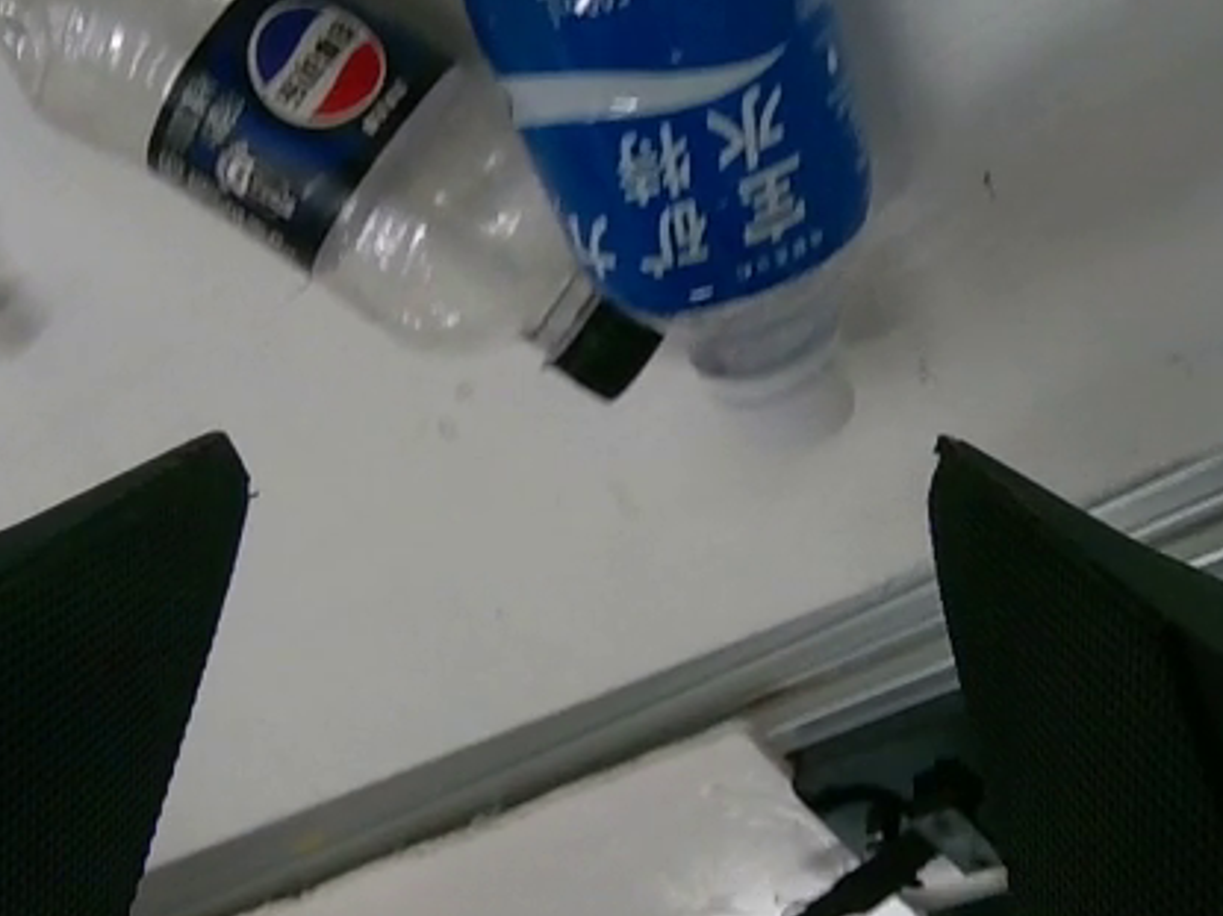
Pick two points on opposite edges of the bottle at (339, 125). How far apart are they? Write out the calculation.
Real span ≈ 5.3 cm
Opposite edges: (268, 243), (399, 29)
Apparent span = √((399 - 268)² + (243 - 29)²) = 251 px
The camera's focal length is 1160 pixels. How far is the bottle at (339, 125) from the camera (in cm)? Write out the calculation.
Depth = focal length × real span / apparent span = 1160 × 5.3 / 251 = 24.5 cm
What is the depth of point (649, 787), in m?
0.375
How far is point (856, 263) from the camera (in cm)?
26.6
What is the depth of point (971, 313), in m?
0.264
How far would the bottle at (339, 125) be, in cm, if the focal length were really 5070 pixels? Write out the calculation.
Depth = focal length × real span / apparent span = 5070 × 5.3 / 251 = 107.1 cm
